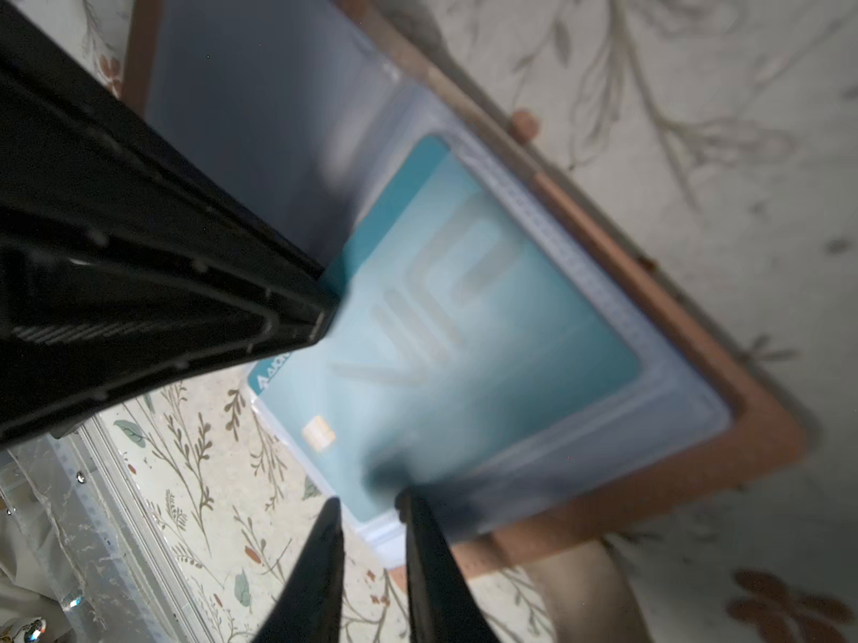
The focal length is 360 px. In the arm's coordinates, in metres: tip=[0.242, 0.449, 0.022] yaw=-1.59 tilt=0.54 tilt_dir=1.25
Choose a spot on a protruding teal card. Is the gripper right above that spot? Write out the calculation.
Protruding teal card: pixel (465, 334)
Spot straight below the gripper: (386, 512)
Gap right in the image ≈ 0.018 m
Gap up in the image ≈ 0.051 m
Image right, in the arm's axes = (cos(yaw), sin(yaw)) = (cos(-1.59), sin(-1.59)) = (-0.019, -1.000)
Image up, in the arm's axes = (-sin(yaw), cos(yaw)) = (1.000, -0.019)
Move = gap right × image right + gap up × image up = 0.018 × (-0.019, -1.000) + 0.051 × (1.000, -0.019) = (0.051, -0.019) m
Target = tip + move = (0.242, 0.449) + (0.051, -0.019) = (0.293, 0.430) m
Length of the move = √(0.051² + (-0.019)²) = 0.054 m
Lined up (within 0.02 m)? 0.054 ≥ 0.02, so no
